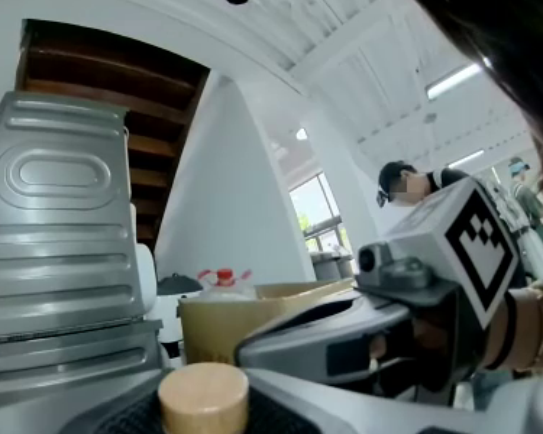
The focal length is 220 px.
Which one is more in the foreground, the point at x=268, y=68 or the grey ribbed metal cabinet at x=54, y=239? grey ribbed metal cabinet at x=54, y=239
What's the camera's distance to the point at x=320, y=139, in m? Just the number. 2.01
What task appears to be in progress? A person appears to be operating a hand-held gripper device, although the exact task is not clear.
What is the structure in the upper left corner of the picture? A wooden staircase
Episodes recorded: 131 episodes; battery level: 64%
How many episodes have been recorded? A total of 131 episodes have been recorded.
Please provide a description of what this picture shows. The picture shows a tilted view of a bright indoor space with white walls, in which a hand-held gripper device bearing a black-and-white marker appears on the right, a ribbed grey metal object stands on the left beneath wooden stairs, and a person in a dark cap is in the background.
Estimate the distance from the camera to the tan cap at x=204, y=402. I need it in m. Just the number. 0.05
